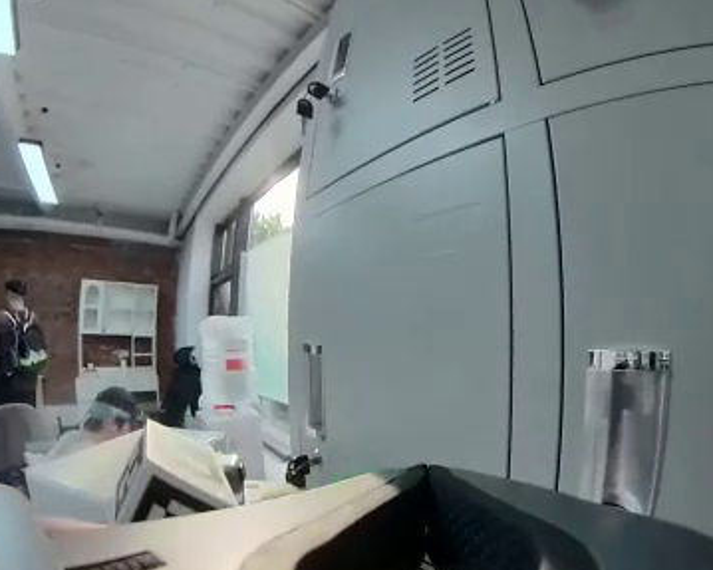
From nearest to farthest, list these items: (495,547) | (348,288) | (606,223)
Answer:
(495,547), (606,223), (348,288)

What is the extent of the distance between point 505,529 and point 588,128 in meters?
0.209

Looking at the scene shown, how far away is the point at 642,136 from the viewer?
0.372ft

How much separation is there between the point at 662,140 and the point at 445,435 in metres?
0.235

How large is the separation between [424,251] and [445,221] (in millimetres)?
28

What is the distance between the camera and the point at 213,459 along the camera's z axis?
0.680ft

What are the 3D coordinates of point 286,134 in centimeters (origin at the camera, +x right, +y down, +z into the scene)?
(-50.1, -102.8, 203.5)

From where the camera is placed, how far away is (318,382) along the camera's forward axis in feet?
1.058

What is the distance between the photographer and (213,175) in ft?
8.972

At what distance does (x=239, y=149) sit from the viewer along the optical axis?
2.368 m

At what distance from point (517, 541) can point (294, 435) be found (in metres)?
0.352

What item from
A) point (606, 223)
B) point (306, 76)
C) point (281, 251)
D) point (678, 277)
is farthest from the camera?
point (281, 251)

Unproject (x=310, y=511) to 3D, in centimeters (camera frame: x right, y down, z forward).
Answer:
(-1.6, 6.1, 7.1)

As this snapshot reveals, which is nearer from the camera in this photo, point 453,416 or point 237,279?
point 453,416

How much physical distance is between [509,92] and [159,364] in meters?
4.492

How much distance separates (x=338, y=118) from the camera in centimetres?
36.8

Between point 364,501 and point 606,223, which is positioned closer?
point 364,501

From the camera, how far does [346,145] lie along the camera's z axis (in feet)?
1.118

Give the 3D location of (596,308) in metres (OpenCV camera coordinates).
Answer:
(0.125, 0.010, 0.126)

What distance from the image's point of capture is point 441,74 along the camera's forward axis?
242 millimetres

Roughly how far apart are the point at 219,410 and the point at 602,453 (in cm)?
166.7

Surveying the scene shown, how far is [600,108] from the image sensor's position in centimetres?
13.3

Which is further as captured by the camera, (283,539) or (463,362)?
(463,362)
